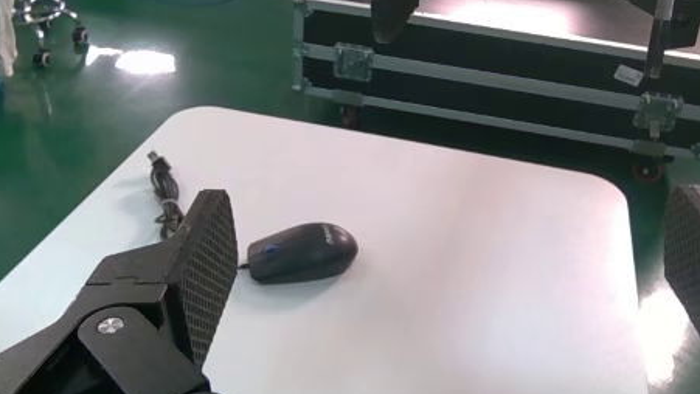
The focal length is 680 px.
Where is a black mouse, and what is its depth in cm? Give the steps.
Location: (309, 252)
Edges: (297, 227), (306, 280)
Apparent span = sqrt((306 - 297)^2 + (280 - 227)^2) = 54 px
Actual span ≈ 5.1 cm
Depth = focal length * actual span / apparent span = 680 * 5.1 / 54 = 64.2 cm
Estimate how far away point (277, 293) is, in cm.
62.6
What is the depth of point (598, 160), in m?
2.185
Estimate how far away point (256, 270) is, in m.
0.628
